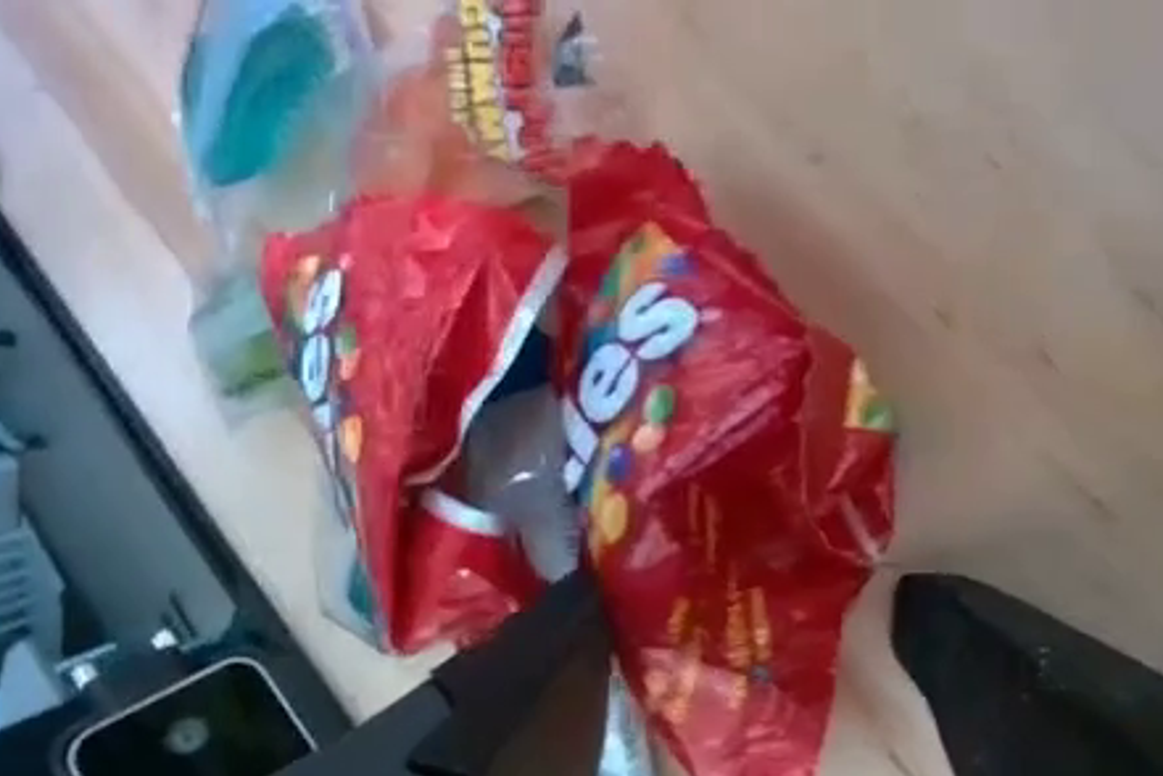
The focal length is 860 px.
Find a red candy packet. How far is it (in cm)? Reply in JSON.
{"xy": [723, 407], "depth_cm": 8.6}
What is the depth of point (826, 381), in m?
0.09
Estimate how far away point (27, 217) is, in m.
0.25
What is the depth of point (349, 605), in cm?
18.3
